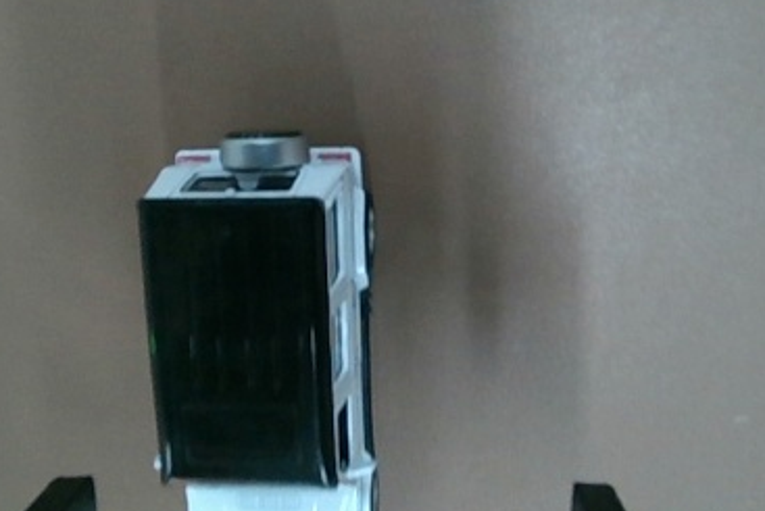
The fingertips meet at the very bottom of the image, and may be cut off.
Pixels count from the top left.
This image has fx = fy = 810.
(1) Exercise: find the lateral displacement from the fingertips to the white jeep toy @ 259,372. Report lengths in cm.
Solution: 2.1 cm to the left
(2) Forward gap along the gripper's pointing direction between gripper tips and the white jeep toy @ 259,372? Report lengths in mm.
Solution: 28 mm
